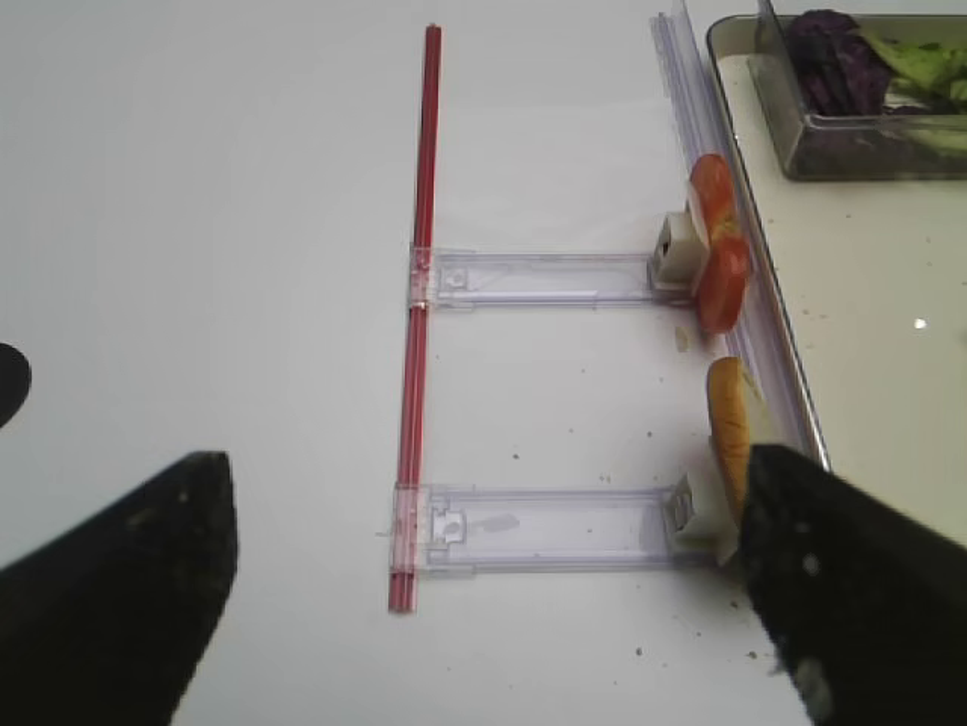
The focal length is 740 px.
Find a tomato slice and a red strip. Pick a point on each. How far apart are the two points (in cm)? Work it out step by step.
Tomato slice: at (719, 294), depth: about 34.8 cm
Red strip: at (414, 374), depth: about 37.7 cm
Difference in the image plane: about 15.1 cm
Depth difference = 37.7 - 34.8 = 2.9 cm
Distance = sqrt(difference in the image plane^2 + depth difference^2) = sqrt(15.1^2 + 2.9^2) = 15.4 cm
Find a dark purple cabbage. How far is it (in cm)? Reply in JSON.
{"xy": [843, 79], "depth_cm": 45.9}
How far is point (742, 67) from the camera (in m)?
0.505
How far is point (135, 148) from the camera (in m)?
0.465
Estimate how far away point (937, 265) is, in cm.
41.2
